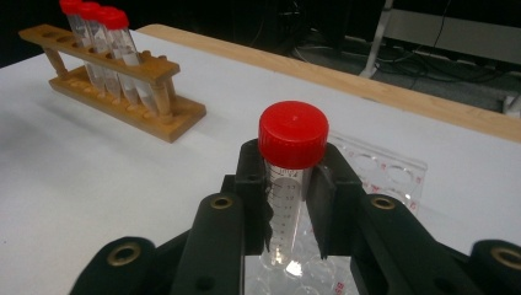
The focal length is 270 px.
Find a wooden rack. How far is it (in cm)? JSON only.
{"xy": [181, 112], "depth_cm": 33.2}
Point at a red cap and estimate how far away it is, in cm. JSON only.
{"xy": [294, 125], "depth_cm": 7.2}
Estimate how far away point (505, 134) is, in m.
0.354
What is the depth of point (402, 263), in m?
0.049
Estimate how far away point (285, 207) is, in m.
0.089
